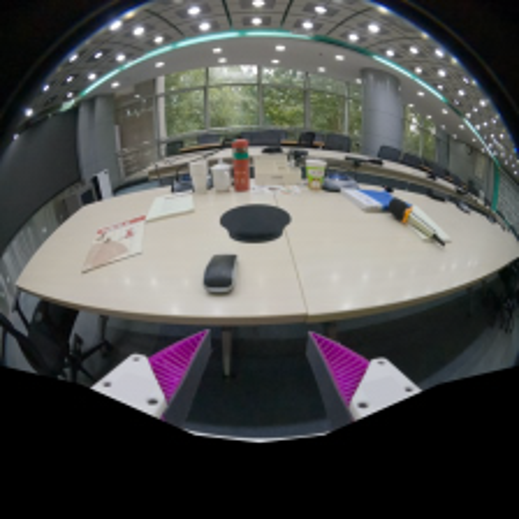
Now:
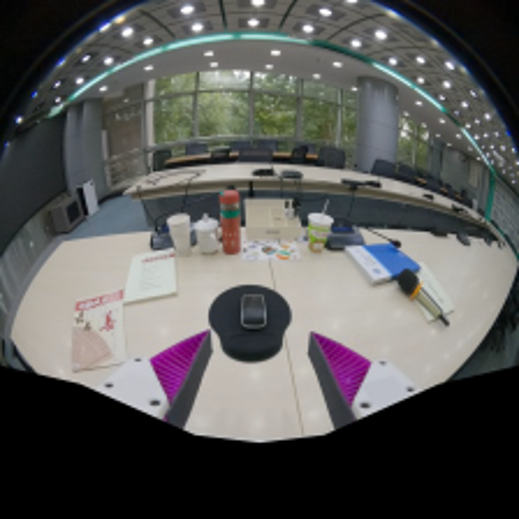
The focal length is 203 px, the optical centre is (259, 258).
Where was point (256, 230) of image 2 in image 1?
[263, 176]
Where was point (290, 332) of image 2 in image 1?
[290, 229]
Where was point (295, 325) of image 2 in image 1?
[294, 224]
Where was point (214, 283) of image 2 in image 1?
[226, 204]
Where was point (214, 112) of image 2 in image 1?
[224, 107]
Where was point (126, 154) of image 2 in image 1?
[138, 147]
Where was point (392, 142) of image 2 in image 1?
[397, 130]
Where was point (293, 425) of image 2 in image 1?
[293, 287]
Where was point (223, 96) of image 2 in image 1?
[232, 91]
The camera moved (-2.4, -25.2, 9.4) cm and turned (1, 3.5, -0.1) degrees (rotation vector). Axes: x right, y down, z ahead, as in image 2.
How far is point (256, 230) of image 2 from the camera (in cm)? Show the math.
Match in image 1: (263, 176)
Lens distortion: too large to triangulate
Depth ~ 79.2 cm
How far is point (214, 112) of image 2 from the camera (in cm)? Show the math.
Match in image 1: (224, 107)
Lens distortion: too large to triangulate
Depth ~ 401.1 cm
